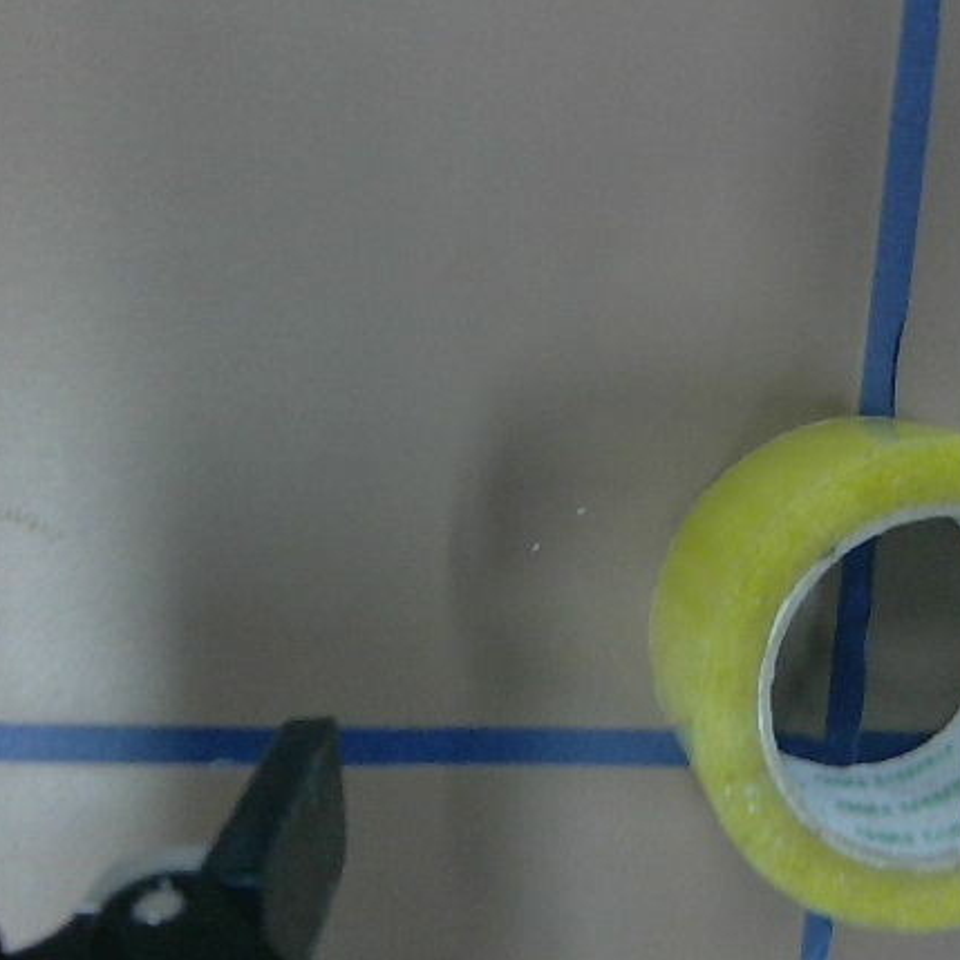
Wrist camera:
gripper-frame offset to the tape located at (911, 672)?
right: 0.075m; down: 0.034m; forward: 0.118m
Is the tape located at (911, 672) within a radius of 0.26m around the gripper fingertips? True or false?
true
